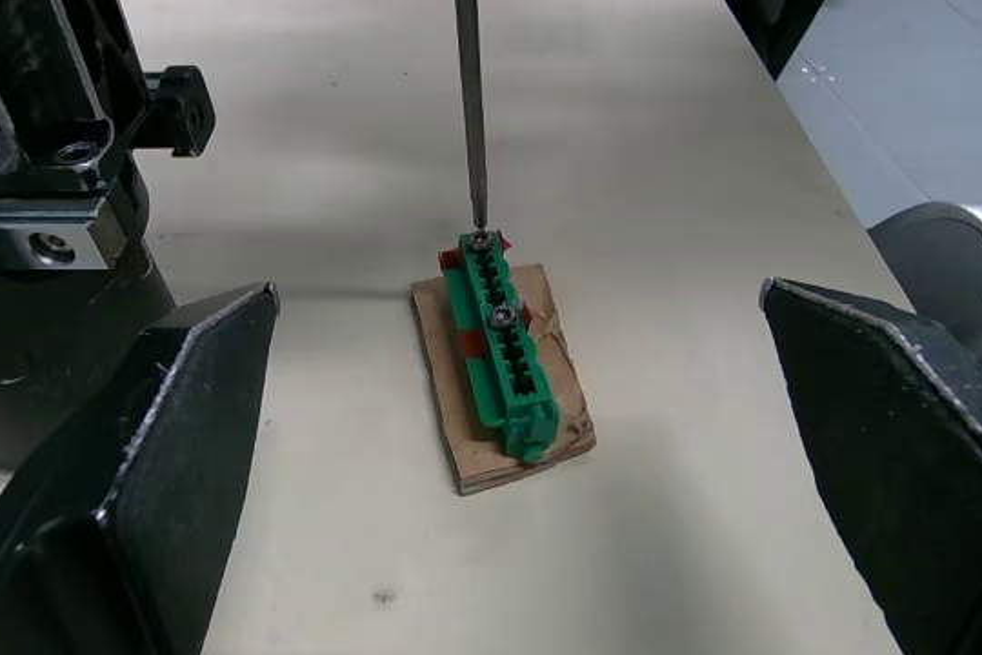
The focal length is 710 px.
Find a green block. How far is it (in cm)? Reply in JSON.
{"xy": [515, 403], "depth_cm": 12.3}
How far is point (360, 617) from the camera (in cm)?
11.5
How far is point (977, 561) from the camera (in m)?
0.06
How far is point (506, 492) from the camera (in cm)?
12.9
